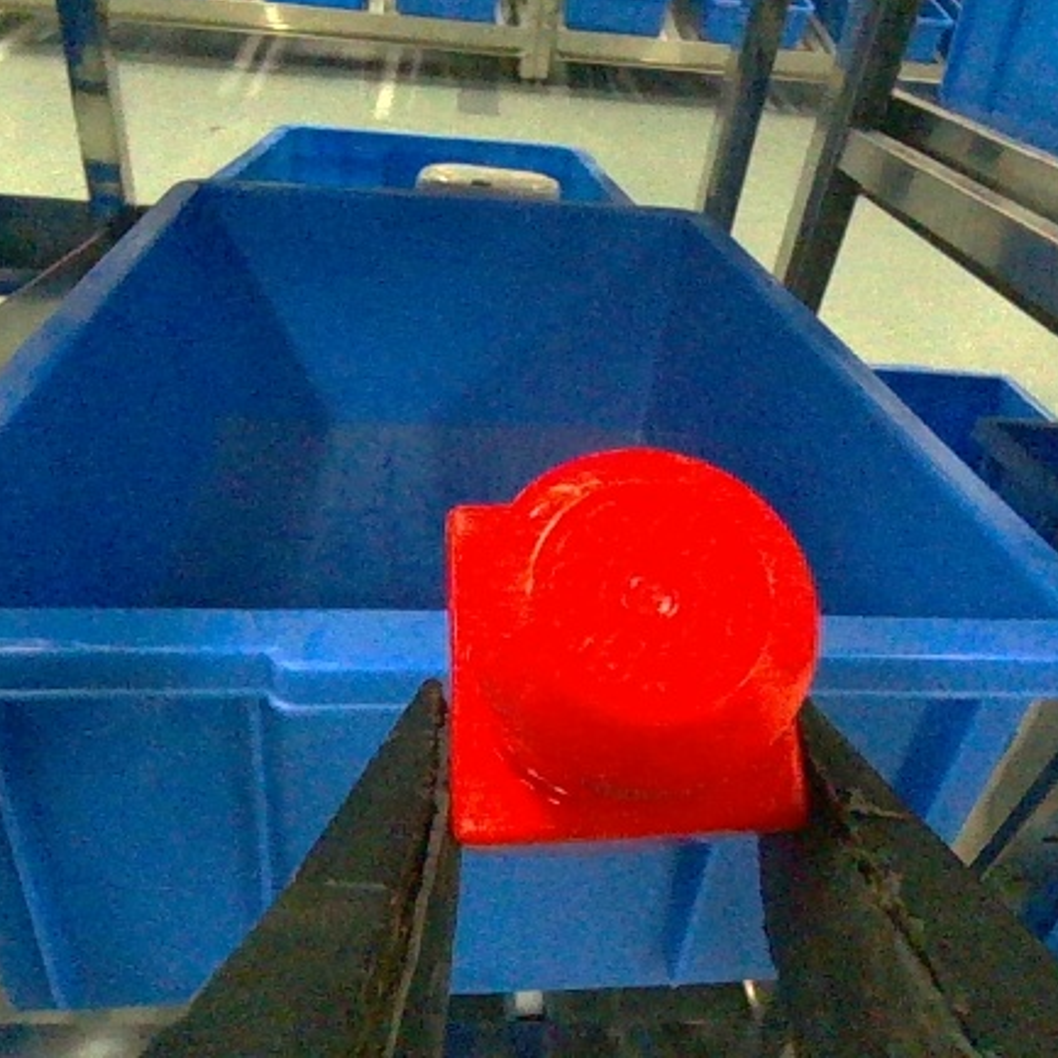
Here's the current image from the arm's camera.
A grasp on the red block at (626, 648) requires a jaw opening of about 0.029 m.
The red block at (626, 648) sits 0.072 m from the camera.
